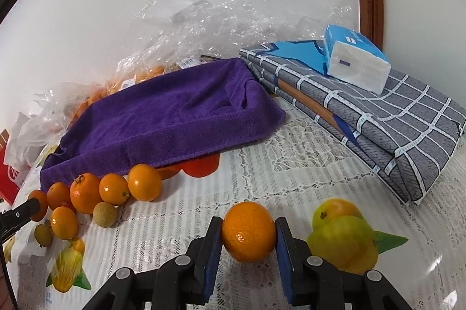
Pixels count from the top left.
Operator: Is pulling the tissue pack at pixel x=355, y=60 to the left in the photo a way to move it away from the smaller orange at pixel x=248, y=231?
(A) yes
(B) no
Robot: B
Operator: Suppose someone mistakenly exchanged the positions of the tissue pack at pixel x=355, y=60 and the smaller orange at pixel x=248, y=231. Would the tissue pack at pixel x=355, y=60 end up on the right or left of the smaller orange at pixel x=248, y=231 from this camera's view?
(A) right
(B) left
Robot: B
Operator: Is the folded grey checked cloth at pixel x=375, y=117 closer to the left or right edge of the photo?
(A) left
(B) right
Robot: B
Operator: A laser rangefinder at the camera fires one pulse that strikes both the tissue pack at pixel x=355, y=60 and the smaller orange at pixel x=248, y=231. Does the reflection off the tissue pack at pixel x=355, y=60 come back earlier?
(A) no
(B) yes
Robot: A
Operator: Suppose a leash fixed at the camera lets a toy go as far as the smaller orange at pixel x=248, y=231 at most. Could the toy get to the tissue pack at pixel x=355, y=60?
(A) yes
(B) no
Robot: B
